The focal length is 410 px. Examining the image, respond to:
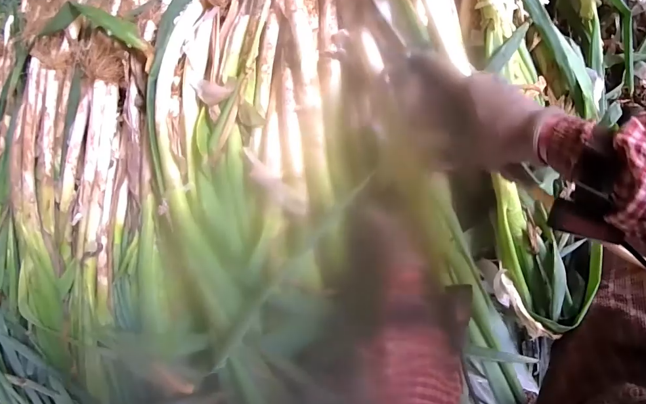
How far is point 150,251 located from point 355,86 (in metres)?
0.366

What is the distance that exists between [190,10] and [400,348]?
19.42 inches

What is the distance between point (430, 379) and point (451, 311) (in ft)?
0.251

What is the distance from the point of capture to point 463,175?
0.479 meters

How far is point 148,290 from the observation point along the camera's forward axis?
545 millimetres

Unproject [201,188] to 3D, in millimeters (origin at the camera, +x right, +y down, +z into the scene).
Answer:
(-163, -15, 520)

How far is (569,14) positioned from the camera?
2.158 feet

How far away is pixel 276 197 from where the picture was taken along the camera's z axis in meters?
0.495

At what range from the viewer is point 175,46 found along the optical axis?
509 millimetres

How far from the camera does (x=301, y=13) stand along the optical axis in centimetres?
46.3

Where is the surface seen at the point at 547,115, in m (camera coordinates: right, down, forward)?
(0.179, -0.070, 0.285)

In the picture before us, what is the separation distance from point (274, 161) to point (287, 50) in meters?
0.139

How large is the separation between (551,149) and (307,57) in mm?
311

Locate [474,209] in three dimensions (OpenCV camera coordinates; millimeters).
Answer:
(189, 11, 480)

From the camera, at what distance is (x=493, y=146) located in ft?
1.042

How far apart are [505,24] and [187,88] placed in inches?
16.86

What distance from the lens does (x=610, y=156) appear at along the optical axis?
0.234m

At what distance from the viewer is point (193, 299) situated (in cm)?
51.4
